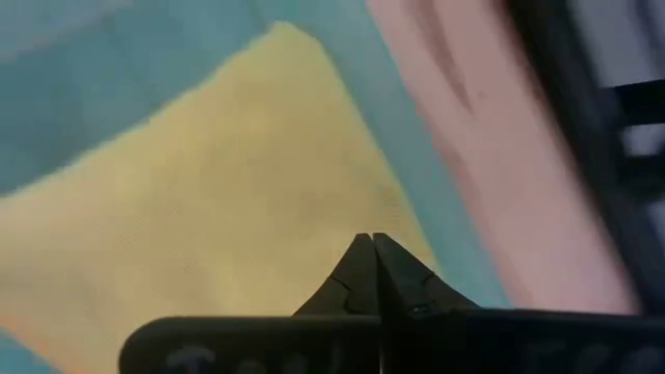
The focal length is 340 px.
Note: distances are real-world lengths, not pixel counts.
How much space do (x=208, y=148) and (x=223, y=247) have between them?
4.3cm

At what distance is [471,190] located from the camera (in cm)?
17.6

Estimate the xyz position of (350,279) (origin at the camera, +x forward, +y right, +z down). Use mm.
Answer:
(72, 4, 20)

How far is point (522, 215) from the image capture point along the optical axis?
0.611ft

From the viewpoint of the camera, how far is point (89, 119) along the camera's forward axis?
128 millimetres

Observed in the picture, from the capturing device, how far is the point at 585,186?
19.6 centimetres

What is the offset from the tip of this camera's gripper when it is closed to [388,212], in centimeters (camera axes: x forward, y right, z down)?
(5.5, 1.6, -0.7)

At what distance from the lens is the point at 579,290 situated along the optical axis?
0.20 metres

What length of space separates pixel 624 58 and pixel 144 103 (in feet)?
0.83

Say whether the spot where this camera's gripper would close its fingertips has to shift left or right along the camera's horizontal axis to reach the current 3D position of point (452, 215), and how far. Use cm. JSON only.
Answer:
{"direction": "right", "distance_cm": 5.1}

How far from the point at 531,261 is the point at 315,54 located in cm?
16.3

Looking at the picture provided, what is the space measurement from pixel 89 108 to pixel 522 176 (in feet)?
0.67

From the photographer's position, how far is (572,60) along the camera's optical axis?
0.17 metres

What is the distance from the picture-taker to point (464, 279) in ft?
0.59

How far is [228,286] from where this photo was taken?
14.8 cm

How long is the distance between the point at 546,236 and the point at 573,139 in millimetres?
57

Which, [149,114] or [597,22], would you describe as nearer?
[149,114]

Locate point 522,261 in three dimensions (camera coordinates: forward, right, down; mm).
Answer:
(190, 107, 41)

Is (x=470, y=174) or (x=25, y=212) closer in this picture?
(x=25, y=212)

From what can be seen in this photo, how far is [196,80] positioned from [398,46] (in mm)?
91

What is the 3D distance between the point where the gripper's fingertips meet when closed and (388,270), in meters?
0.03

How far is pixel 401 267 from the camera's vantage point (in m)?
0.08

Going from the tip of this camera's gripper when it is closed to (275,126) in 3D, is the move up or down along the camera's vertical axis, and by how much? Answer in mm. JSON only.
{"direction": "up", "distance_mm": 45}

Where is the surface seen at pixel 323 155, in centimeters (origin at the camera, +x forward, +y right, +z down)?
(15.3, -0.4, -1.5)

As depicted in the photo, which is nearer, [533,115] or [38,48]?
[38,48]
